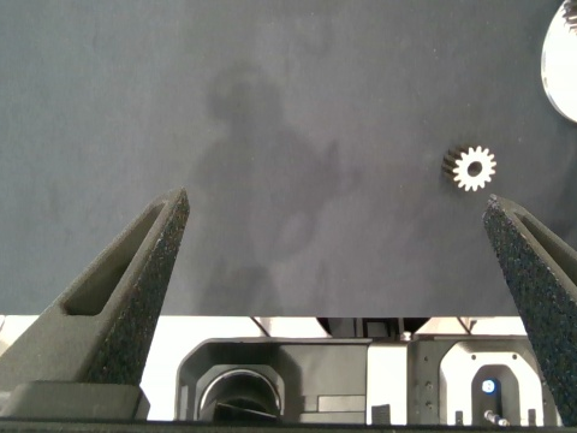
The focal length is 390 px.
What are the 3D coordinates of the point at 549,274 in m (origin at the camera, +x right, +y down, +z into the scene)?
(0.060, 0.013, 0.087)

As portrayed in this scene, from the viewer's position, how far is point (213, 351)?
1.531 ft

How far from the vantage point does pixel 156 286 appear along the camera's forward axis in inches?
3.92

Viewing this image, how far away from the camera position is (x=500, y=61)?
0.344 m

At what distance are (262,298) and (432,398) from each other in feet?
0.937

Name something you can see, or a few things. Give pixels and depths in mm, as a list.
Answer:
- loose smaller gear (473, 168): 361 mm

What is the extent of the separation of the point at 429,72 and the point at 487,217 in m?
0.265

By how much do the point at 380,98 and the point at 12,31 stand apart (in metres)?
0.305

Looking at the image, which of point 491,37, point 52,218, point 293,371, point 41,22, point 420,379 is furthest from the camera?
point 420,379

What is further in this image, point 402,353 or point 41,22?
point 402,353

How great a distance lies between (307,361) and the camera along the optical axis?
47.5cm

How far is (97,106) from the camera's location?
0.336m

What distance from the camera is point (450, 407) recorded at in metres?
0.503

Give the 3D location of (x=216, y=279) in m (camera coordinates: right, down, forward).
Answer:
(-0.072, 0.064, 0.399)

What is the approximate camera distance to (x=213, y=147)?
0.354m

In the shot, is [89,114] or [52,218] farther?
[52,218]

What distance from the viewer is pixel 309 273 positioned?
1.321ft

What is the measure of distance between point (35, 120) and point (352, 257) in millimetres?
313
